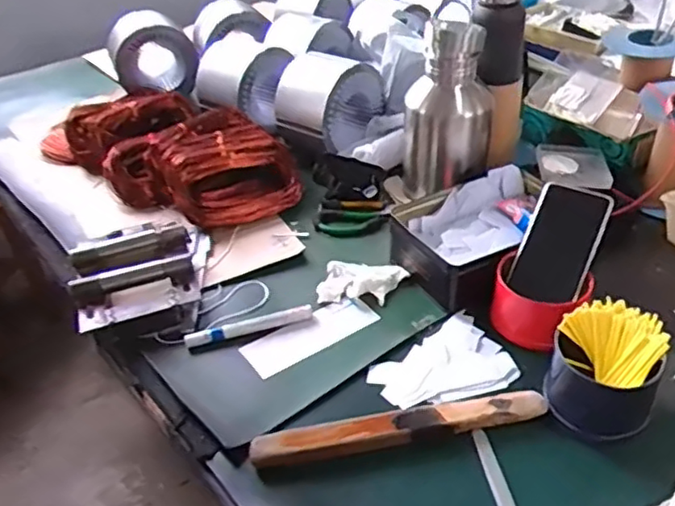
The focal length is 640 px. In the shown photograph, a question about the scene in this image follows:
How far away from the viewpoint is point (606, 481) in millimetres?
572

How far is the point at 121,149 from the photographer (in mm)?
1021

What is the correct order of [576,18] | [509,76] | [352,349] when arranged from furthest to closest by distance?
[576,18], [509,76], [352,349]

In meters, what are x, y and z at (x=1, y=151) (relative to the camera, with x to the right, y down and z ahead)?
(-0.641, -0.193, 1.264)

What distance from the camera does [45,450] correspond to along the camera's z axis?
5.525 feet

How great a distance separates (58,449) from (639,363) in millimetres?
1530

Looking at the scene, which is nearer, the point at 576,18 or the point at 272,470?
the point at 272,470

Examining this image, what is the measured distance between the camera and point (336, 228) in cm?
90.3

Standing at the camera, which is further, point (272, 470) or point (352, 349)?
point (352, 349)

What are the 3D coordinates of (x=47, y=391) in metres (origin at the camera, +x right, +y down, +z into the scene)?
(-0.809, 0.386, 1.841)

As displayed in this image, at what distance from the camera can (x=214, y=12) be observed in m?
1.214

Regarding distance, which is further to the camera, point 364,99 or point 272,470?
point 364,99

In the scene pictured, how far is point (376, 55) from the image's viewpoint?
1042 mm

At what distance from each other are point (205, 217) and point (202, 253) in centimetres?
7.1

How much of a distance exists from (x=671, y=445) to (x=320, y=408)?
338 millimetres

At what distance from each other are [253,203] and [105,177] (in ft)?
0.933

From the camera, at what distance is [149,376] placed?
715 mm

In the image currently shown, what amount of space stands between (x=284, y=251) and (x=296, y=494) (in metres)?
0.362

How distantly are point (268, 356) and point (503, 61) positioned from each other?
1.790 ft

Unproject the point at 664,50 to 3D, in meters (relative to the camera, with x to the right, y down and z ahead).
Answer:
(0.533, -0.330, 1.022)

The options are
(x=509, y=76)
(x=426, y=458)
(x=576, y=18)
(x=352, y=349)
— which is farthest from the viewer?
(x=576, y=18)

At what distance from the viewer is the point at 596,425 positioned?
58.9 cm

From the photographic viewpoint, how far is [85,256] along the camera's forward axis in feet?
2.768
